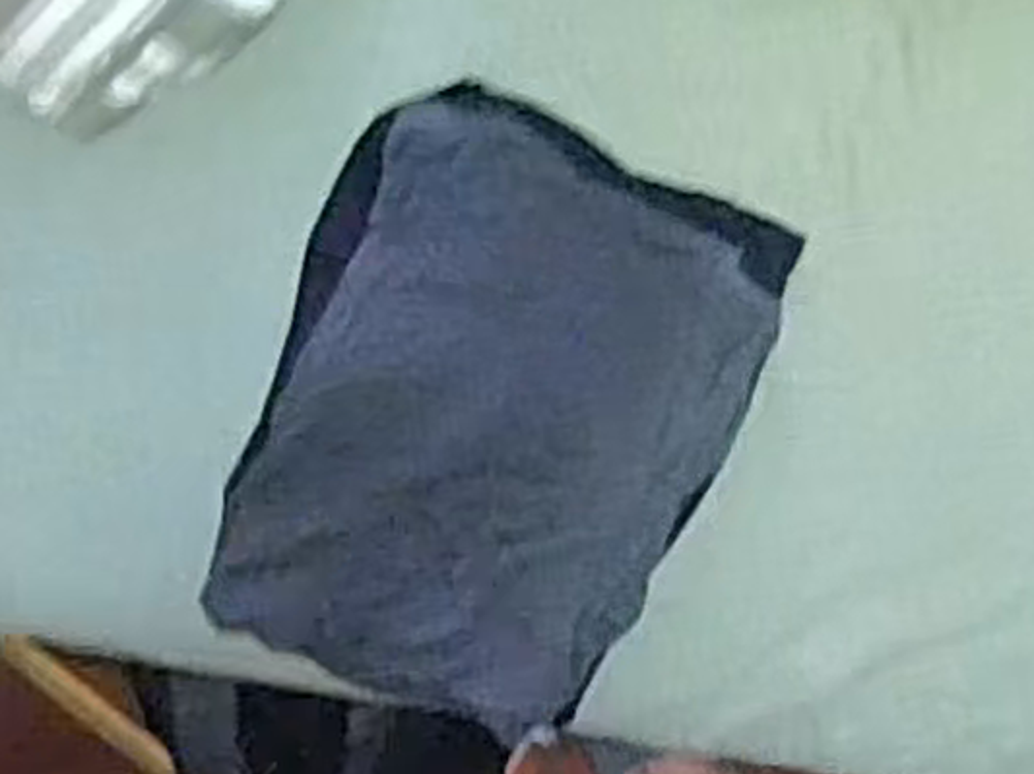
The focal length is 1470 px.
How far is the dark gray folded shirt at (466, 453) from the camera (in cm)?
89.6
